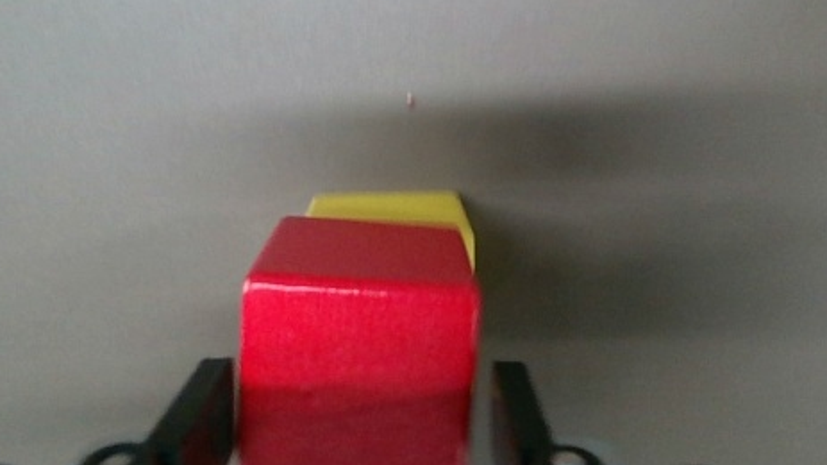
What's the distance from my viewpoint to the red block at pixel (359, 365)? Use a full sentence.
In this image, the depth of the red block at pixel (359, 365) is roughly 147 mm.

